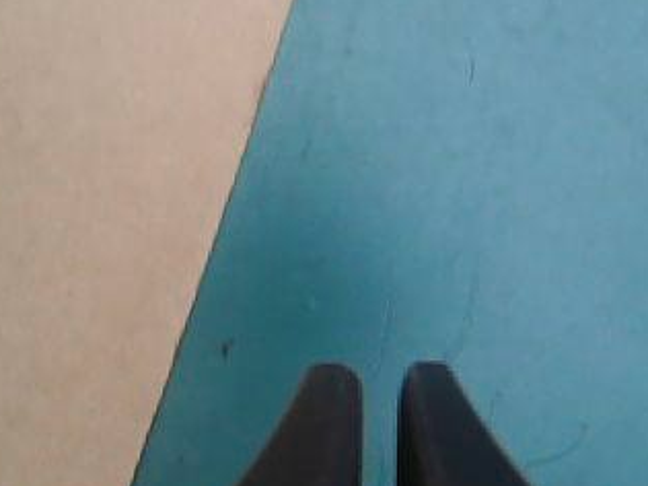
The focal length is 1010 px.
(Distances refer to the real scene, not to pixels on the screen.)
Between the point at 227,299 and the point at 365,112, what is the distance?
6.4cm

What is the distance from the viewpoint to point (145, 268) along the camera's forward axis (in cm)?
27.6

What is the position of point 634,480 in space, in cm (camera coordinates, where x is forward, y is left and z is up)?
(28.8, -8.7, -6.6)

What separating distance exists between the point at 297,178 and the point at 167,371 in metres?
0.062

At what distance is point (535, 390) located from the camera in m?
0.285

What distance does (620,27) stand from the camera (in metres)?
0.282

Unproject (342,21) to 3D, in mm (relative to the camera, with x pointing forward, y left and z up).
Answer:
(277, -5, 61)

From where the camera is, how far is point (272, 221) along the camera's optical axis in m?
0.279

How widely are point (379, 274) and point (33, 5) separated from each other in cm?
11.8

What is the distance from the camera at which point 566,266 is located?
28.4 centimetres

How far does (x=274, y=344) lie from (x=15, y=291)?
0.070m

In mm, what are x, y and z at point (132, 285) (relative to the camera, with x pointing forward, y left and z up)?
(276, 51, -11)

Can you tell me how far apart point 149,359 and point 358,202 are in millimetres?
70

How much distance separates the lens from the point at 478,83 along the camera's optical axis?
11.04 inches

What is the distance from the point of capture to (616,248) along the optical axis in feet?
0.934

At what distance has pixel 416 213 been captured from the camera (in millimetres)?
281

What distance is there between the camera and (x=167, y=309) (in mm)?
277

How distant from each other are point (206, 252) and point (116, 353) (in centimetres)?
3.6
